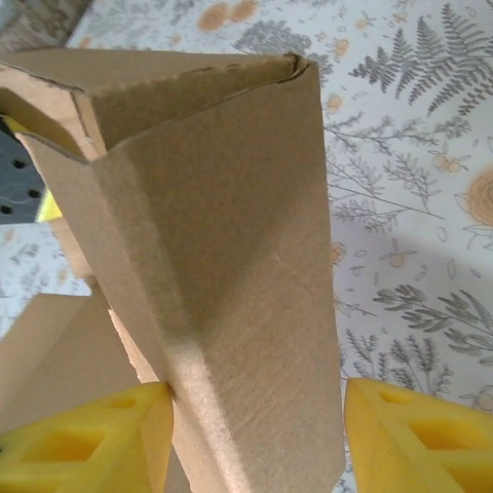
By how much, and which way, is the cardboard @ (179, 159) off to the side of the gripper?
Left 1.3cm.
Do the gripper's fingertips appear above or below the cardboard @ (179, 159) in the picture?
Below.
